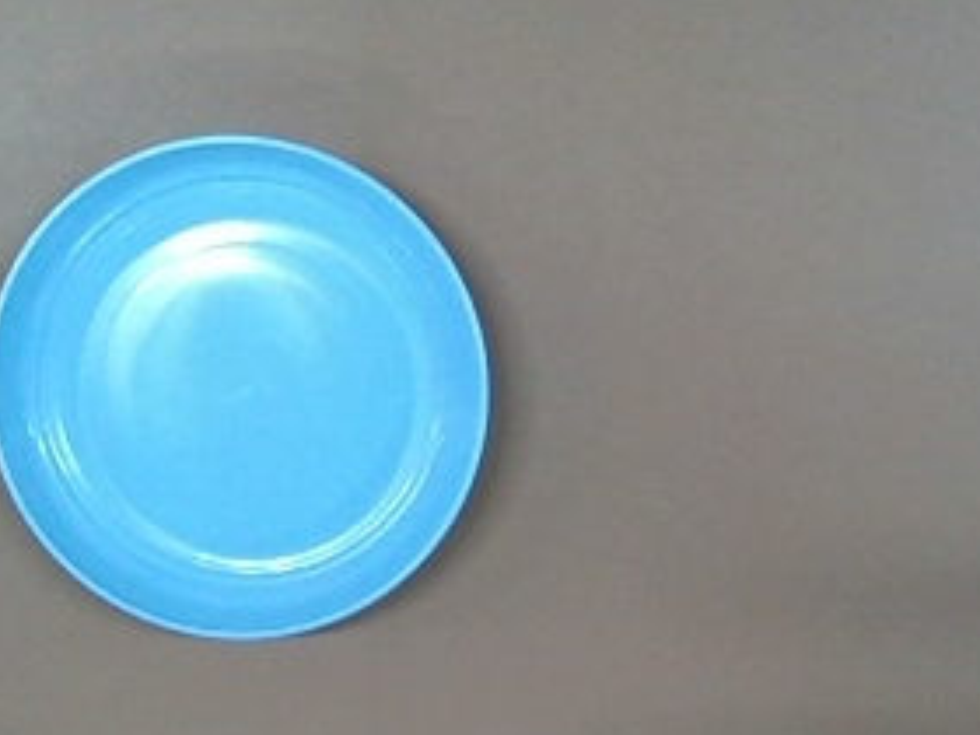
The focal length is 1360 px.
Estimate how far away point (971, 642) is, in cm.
57.0
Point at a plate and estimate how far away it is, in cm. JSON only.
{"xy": [236, 372], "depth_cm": 54.7}
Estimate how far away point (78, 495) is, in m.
0.551
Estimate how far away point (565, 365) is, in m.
0.555
